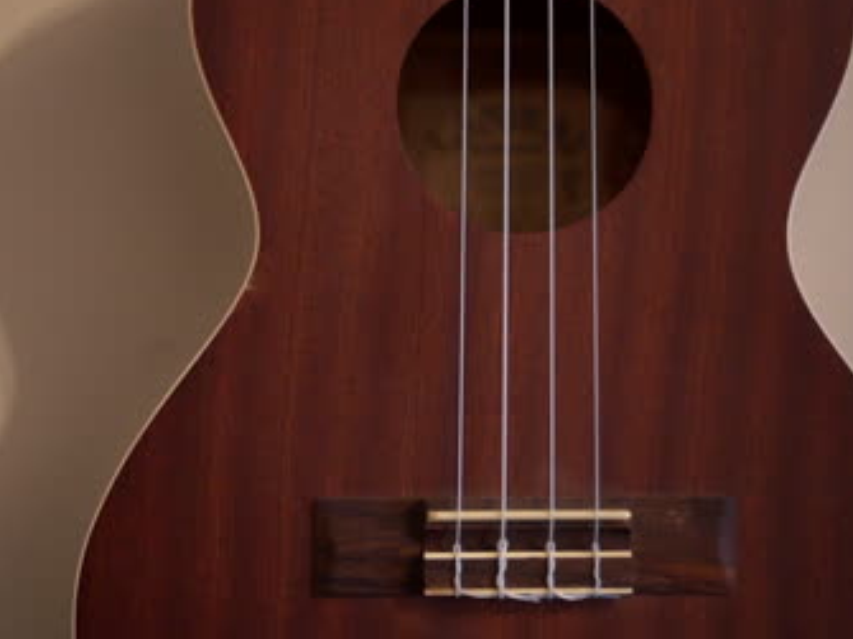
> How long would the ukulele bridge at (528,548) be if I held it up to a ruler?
9.7 centimeters
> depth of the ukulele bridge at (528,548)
32.7 centimeters
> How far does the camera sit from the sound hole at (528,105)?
38.9 centimeters
